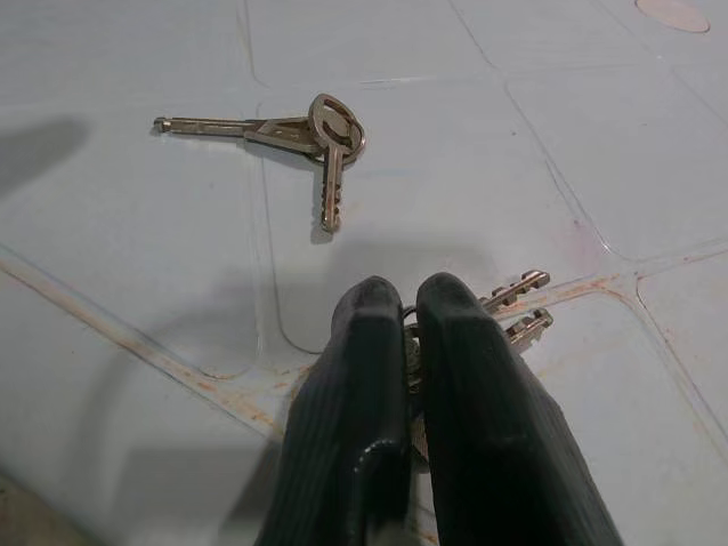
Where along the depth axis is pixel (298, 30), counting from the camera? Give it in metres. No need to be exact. Pixel (298, 30) sits about 0.21 m away.
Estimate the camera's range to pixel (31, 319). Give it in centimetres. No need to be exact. Depth: 11 cm.
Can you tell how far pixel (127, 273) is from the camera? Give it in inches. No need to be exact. 5 in, roughly.
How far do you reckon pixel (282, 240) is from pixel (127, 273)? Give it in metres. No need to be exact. Roughly 0.04 m.
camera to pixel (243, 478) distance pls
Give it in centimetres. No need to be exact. The depth is 10 cm.
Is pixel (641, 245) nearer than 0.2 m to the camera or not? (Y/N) Y
